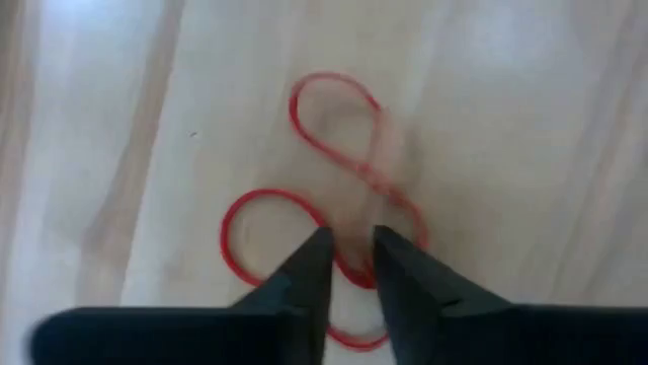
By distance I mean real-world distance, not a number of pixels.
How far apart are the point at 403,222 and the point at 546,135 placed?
0.160ft

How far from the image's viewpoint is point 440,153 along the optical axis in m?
0.10

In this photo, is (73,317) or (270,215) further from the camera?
(270,215)

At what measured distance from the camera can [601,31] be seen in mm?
90

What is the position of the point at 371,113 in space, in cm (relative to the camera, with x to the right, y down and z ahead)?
(1.4, -2.3, 10.4)

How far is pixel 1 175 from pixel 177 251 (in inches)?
3.38

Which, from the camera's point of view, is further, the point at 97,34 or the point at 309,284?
the point at 97,34

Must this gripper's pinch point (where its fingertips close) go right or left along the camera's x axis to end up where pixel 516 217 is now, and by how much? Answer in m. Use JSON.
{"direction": "right", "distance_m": 0.047}

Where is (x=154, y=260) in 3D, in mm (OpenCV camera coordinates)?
(-66, 29, 125)

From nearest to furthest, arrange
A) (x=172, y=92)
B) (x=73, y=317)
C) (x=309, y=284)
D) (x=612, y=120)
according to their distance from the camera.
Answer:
(x=73, y=317), (x=309, y=284), (x=612, y=120), (x=172, y=92)

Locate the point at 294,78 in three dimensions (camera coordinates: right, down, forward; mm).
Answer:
(-11, -35, 108)

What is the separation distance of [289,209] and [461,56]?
72 mm

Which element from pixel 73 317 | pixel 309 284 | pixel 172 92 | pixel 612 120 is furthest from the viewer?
pixel 172 92

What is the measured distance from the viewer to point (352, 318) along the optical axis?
112 mm

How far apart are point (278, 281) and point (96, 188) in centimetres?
10.2

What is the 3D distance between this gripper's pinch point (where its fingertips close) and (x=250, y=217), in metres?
0.04

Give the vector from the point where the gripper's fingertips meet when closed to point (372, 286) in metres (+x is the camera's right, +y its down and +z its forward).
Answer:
(0.005, 0.015, 0.000)

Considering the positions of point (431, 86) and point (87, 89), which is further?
point (87, 89)

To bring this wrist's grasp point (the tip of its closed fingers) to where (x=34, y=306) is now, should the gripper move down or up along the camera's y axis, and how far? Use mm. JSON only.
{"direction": "down", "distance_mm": 33}

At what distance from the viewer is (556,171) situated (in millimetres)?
95

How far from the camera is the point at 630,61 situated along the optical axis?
0.09 meters

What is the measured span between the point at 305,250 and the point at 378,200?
0.03m

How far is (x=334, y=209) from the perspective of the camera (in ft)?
0.36

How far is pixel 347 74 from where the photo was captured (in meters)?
0.10

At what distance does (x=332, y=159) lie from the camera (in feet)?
0.35

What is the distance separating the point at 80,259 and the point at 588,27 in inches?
7.59

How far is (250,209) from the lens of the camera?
11.5cm
